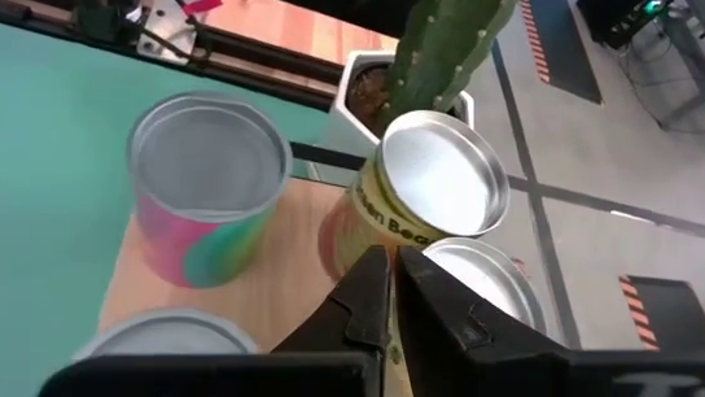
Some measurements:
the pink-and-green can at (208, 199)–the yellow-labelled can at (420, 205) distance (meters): 0.09
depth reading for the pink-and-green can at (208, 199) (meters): 0.17
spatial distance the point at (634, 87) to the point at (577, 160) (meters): 1.20
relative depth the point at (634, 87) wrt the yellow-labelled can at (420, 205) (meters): 2.69
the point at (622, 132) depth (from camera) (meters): 2.49
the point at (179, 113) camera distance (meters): 0.18
